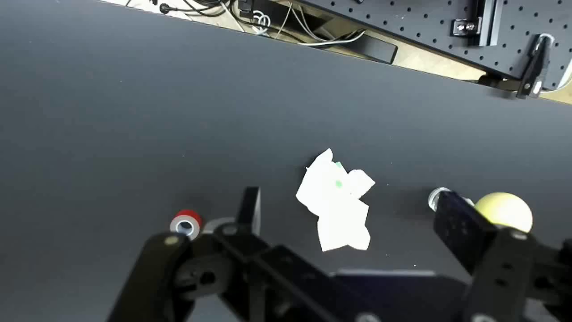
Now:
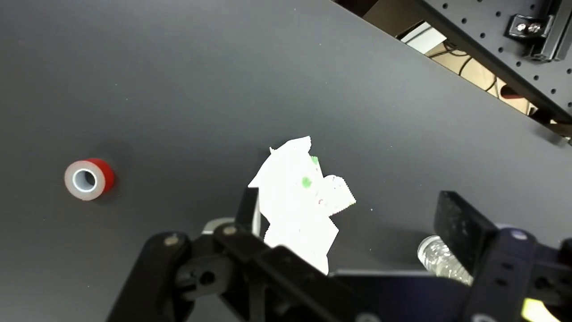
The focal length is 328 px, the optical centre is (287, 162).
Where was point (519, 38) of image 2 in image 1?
[462, 35]
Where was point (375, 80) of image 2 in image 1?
[365, 95]
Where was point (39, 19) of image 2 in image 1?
[116, 129]
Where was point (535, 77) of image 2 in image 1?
[480, 57]
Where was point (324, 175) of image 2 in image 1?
[348, 172]
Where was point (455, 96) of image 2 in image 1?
[426, 88]
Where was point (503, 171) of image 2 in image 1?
[475, 129]
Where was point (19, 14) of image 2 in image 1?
[102, 130]
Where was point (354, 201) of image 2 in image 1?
[374, 182]
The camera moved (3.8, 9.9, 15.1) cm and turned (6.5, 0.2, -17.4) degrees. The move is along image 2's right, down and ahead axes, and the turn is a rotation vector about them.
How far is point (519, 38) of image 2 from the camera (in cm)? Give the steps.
Same point in image 1: (462, 35)
Lens distortion: small
Without the rotation = (462, 35) rotated by (-6.5, -0.2, 17.4) degrees = (479, 131)
Disparity in y = 131 − 38 = 93 px
Pixels from centre = 131 − 162 = -31 px
Depth = (focal length × move down − pixels from centre × move ahead) ÷ disparity = (328 × 9.9 − (-31) × 15.1) ÷ 93 = (3247.2 − (-468.1)) ÷ 93 = 3715.3 ÷ 93 = 39.9 cm
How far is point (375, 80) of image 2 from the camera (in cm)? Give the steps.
Same point in image 1: (365, 95)
Lens distortion: small
Without the rotation = (365, 95) rotated by (-6.5, -0.2, 17.4) degrees = (374, 158)
Disparity in y = 158 − 80 = 78 px
Pixels from centre = 158 − 162 = -4 px
Depth = (focal length × move down − pixels from centre × move ahead) ÷ disparity = (328 × 9.9 − (-4) × 15.1) ÷ 78 = (3247.2 − (-60.4)) ÷ 78 = 3307.6 ÷ 78 = 42.4 cm
